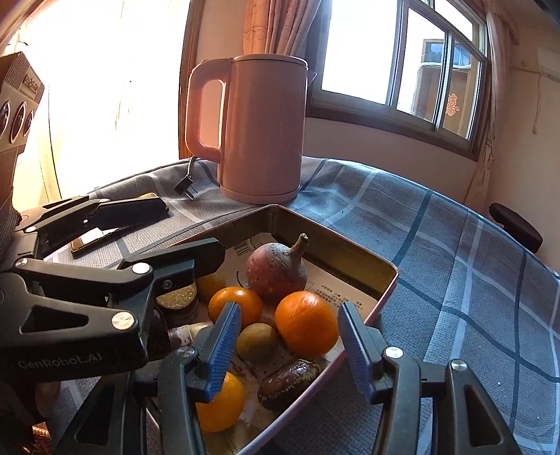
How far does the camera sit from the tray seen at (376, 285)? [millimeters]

Around 193 mm.

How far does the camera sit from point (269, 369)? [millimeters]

Around 138 mm.

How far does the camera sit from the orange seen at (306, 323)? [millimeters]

Around 129 mm.

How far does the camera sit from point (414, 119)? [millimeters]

Around 1254 mm.

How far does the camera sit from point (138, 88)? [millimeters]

Around 754 mm.

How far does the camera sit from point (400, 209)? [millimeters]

Around 325 mm.

